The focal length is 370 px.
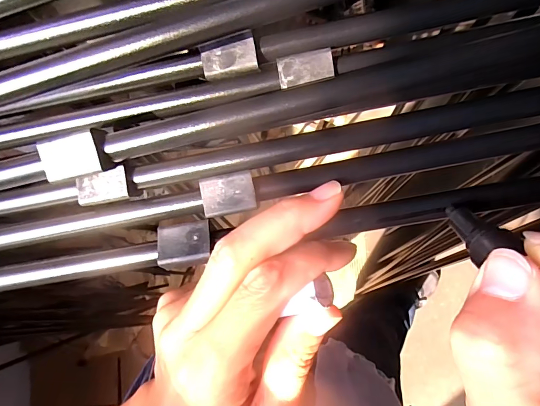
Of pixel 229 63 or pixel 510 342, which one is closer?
pixel 510 342

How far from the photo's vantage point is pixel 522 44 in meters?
0.120

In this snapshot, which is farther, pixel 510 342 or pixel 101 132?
pixel 101 132

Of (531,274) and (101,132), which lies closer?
(531,274)

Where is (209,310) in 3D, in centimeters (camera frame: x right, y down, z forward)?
(-2.2, 3.8, 13.0)

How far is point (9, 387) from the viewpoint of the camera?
0.974 m

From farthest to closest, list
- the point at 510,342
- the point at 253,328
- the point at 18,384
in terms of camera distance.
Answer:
the point at 18,384, the point at 253,328, the point at 510,342

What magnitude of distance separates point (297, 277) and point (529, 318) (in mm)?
65

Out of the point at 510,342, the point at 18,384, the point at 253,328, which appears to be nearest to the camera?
the point at 510,342

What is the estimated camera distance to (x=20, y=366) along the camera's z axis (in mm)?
1018

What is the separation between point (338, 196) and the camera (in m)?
0.134

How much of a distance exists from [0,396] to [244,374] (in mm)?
1166

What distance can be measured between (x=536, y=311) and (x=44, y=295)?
4.490 ft

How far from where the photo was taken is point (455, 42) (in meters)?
0.129

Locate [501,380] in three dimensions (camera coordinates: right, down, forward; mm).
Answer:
(54, 41, 86)

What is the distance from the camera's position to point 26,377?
3.338 ft

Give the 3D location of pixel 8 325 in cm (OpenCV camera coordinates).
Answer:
(-77.3, 36.2, 108.6)

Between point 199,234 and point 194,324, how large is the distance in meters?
0.033

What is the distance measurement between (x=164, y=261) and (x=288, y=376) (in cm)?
6.4

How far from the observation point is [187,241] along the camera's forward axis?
5.49 inches

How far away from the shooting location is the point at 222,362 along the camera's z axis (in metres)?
0.122

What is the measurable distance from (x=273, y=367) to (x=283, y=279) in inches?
1.57

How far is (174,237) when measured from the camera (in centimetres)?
14.0
